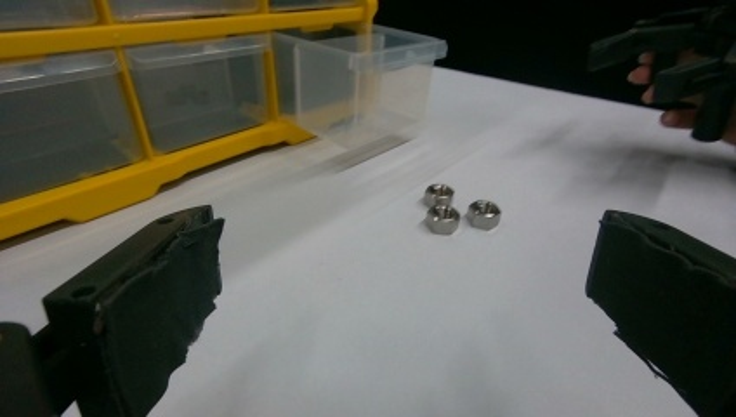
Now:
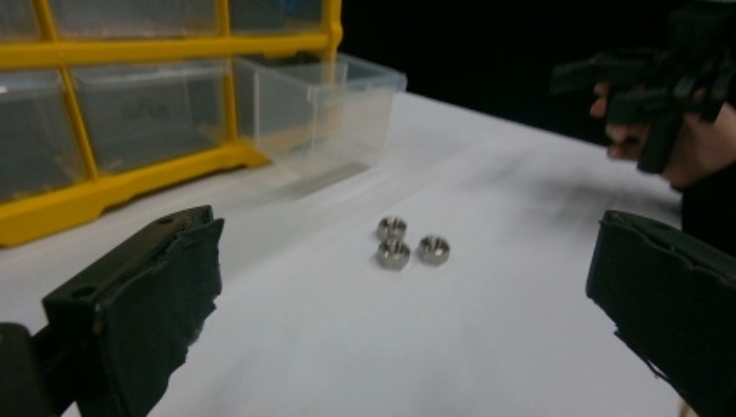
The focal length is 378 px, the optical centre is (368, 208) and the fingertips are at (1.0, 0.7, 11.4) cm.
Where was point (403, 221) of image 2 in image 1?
[450, 188]
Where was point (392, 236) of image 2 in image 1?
[440, 202]
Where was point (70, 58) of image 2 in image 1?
[124, 38]
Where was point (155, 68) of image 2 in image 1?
[201, 46]
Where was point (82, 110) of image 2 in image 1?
[136, 88]
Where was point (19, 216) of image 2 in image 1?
[85, 193]
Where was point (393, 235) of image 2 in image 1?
[440, 201]
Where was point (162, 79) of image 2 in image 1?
[208, 55]
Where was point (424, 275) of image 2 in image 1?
[474, 238]
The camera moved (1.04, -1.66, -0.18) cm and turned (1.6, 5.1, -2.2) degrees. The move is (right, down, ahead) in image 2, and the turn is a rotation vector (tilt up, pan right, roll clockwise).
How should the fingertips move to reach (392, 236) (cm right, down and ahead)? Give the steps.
Match in image 1: (440, 202)
Lens distortion: small
Without the rotation = (440, 202) rotated by (-1.6, -5.1, 2.2) degrees = (406, 215)
Disparity in y = 215 - 236 = -21 px
Pixels from centre = 215 - 208 = 7 px
Depth = (focal length * move down - pixels from centre * move ahead) / disparity = (378 * (-1.66) - 7 * (-0.18)) / (-21) = (-627.48 - (-1.26)) / (-21) = -626.22 / (-21) = 29.8 cm
Right of the camera = (x - centre x) * depth / focal length = (392 - 368) * 29.8 / 378 = 1.9 cm
Down from the camera = (y - centre y) * depth / focal length = (236 - 208) * 29.8 / 378 = 2.2 cm
Offset = (right, down, depth) - fingertips = (1.9, 2.2, 29.8) - (1.0, 0.7, 11.4) = (0.9, 1.5, 18.4) cm
If I closed now, would that point be between the fingertips? no
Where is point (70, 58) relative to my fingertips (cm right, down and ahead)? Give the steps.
Match in image 1: (124, 38)
Lens distortion: small
Without the rotation = (124, 38) rotated by (-1.6, -5.1, 2.2) degrees = (84, 30)
Disparity in y = 30 - 58 = -28 px
Pixels from centre = 30 - 208 = -178 px
Depth = (focal length * move down - pixels from centre * move ahead) / disparity = (378 * (-1.66) - (-178) * (-0.18)) / (-28) = (-627.48 - 32.04) / (-28) = -659.52 / (-28) = 23.6 cm
Right of the camera ~ -18.8 cm
Down from the camera ~ -9.5 cm
Offset = (right, down, depth) - fingertips = (-18.8, -9.5, 23.6) - (1.0, 0.7, 11.4) = (-19.8, -10.2, 12.2) cm
If I closed now, would that point be between the fingertips? no
